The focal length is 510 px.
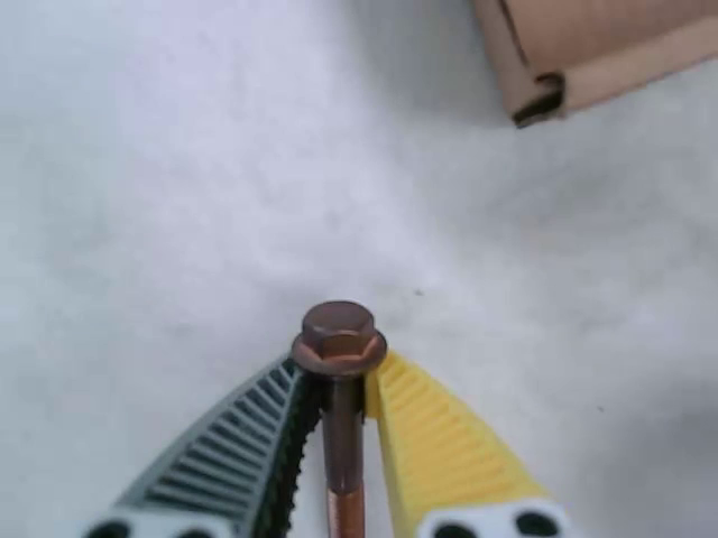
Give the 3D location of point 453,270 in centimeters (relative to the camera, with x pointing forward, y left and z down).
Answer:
(14.0, -2.6, 0.0)

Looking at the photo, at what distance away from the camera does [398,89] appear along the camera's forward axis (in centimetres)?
13.6

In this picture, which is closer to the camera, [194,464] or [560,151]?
[194,464]

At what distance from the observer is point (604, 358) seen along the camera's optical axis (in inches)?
5.37

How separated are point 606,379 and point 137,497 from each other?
11.6 cm

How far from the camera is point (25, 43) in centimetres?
15.1

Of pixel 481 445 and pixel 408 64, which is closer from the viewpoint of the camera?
pixel 481 445

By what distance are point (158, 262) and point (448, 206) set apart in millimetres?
88

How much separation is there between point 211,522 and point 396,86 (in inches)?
4.32

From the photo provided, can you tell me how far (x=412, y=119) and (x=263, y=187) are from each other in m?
0.046

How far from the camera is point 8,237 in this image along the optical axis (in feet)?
0.526

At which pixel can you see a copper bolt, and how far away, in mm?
(339, 337), 112 mm

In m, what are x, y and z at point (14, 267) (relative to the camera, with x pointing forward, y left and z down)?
(0.162, 0.110, -0.001)

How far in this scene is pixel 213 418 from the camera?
10.0cm

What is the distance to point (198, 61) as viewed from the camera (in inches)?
5.57

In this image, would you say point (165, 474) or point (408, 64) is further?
point (408, 64)

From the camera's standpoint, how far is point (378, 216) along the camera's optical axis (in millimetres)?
142

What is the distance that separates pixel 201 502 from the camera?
8.1 centimetres
